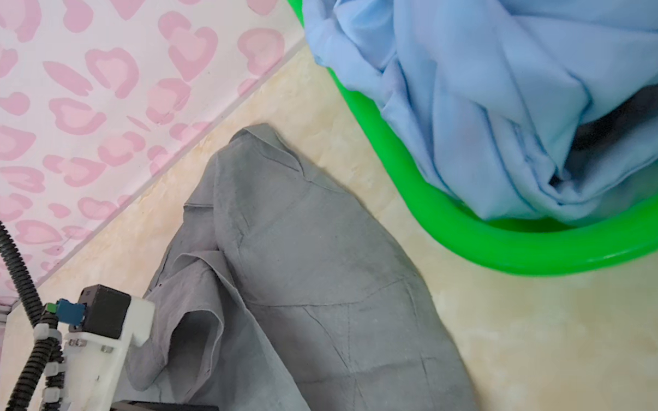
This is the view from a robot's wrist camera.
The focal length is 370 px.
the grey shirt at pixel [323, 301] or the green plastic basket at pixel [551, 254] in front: the green plastic basket
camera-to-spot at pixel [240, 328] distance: 34 cm
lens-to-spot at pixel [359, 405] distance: 27 cm
